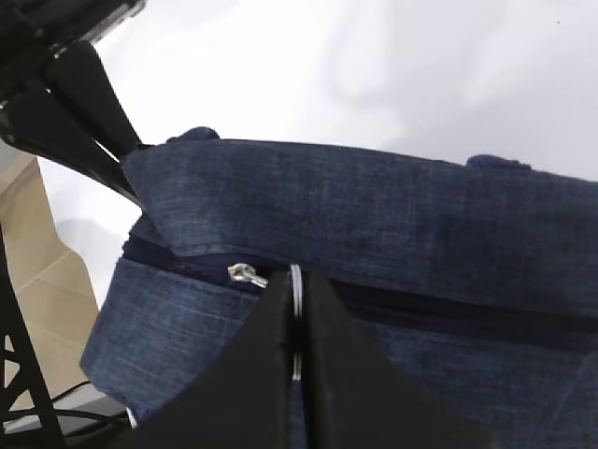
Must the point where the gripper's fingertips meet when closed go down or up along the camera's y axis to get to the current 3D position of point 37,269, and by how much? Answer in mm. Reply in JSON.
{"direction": "down", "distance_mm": 222}

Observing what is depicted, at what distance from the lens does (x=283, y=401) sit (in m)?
0.07

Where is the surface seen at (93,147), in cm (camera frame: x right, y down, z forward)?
(-9.2, -2.7, 20.5)

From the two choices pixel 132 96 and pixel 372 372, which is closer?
pixel 372 372

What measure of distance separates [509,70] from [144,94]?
1.222ft

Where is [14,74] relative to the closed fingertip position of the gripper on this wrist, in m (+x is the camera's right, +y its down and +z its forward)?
(-0.121, -0.082, 0.076)

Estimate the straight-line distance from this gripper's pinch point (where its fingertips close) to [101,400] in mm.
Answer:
894

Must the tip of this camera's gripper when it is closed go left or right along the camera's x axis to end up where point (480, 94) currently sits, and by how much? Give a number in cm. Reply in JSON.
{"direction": "right", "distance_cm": 14.1}

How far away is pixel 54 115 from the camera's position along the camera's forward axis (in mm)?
201

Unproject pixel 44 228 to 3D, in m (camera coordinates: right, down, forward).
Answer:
(-1.046, 0.087, 1.883)

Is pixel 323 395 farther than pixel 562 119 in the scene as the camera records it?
No

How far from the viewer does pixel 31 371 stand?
1.968ft

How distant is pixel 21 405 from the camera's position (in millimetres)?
615

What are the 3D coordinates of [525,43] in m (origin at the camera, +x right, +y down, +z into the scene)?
(0.174, -0.127, 0.358)

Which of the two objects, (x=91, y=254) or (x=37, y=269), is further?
(x=37, y=269)

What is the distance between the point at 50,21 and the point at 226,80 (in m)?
0.27

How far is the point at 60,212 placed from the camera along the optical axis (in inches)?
20.48

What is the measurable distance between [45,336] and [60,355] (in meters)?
0.12

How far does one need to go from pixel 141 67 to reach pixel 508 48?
0.39m

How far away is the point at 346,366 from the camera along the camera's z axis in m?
0.08

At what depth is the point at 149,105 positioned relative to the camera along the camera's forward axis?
0.51 metres

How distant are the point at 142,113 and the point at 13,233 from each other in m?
1.79

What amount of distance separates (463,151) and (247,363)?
12.34 inches

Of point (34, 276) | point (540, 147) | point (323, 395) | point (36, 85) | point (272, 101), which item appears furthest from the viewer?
point (34, 276)

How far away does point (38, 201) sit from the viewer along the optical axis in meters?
1.94

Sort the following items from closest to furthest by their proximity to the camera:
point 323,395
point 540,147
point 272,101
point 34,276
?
point 323,395 < point 540,147 < point 272,101 < point 34,276

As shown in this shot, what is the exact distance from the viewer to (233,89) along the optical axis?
0.46m
